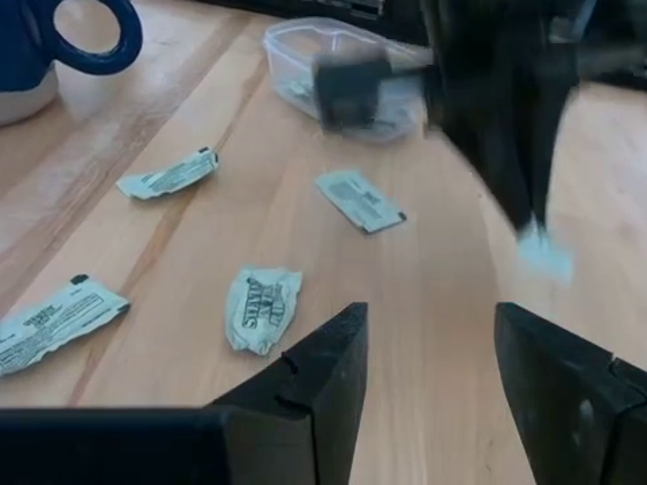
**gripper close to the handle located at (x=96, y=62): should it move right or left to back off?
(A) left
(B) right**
B

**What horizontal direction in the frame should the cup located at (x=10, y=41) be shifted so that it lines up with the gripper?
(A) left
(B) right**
B

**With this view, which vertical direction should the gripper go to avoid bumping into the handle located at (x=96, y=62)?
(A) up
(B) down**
B

